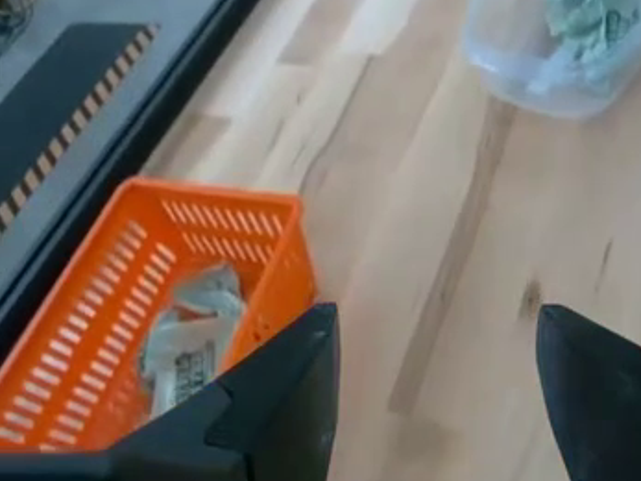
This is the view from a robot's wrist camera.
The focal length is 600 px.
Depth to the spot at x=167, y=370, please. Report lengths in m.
0.29 m
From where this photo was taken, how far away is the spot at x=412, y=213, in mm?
317 mm
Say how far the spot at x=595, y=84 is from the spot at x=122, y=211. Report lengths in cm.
26 cm
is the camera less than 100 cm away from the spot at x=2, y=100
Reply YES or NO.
NO
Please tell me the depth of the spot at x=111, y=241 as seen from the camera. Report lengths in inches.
12 in
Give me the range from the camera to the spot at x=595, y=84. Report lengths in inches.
12 in
